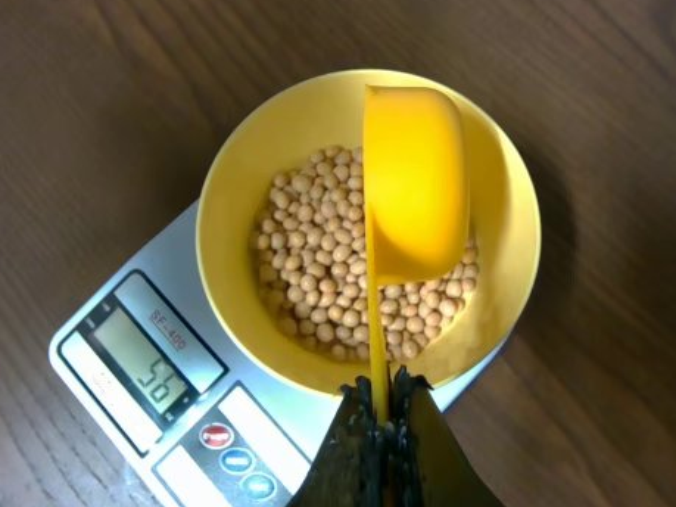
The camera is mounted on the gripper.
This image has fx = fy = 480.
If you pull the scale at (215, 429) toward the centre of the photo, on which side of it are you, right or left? right
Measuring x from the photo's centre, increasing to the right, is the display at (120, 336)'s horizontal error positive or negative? negative
